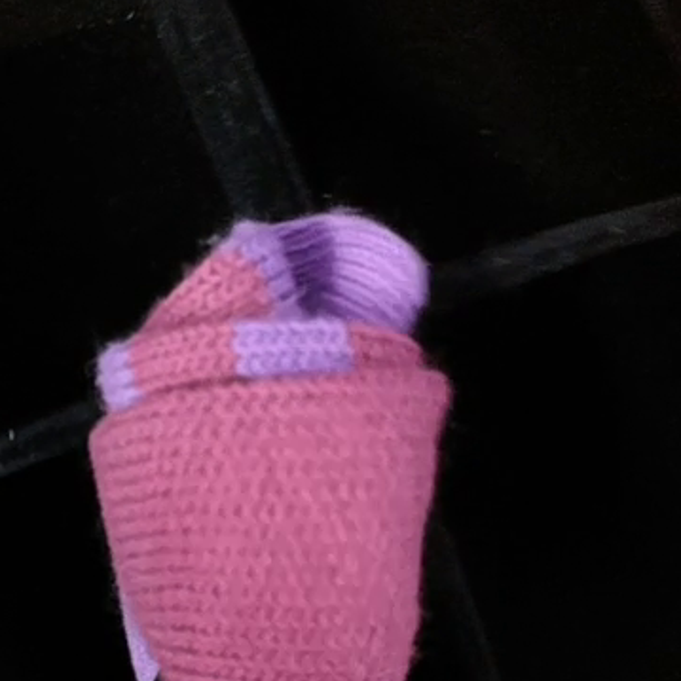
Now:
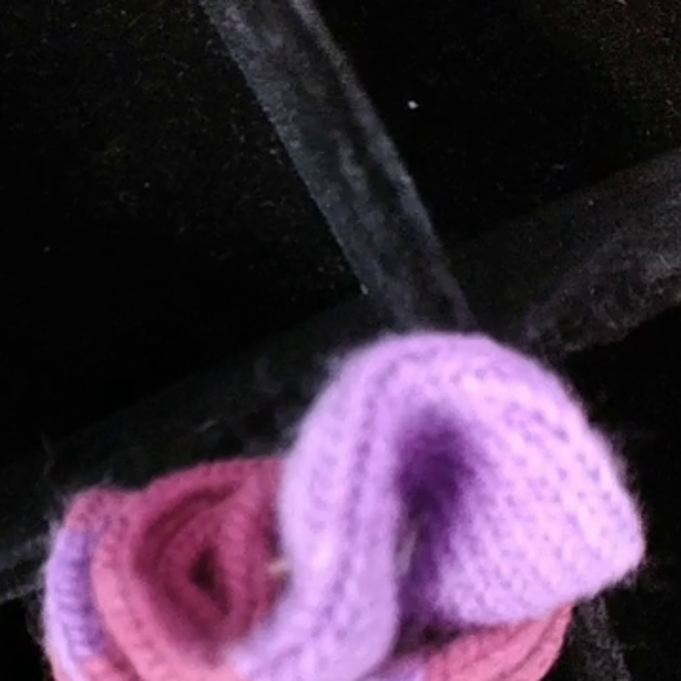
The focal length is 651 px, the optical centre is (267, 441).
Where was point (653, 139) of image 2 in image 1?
[502, 232]
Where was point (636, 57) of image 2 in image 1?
[494, 174]
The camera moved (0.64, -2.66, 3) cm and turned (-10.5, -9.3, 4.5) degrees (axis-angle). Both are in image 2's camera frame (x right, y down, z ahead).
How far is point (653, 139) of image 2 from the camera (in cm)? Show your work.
Same point in image 1: (502, 232)
Lens distortion: too large to triangulate
Depth by eye ≈ 8.5 cm
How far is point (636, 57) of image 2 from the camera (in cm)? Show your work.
Same point in image 1: (494, 174)
Lens distortion: too large to triangulate
Depth by eye ≈ 8.1 cm
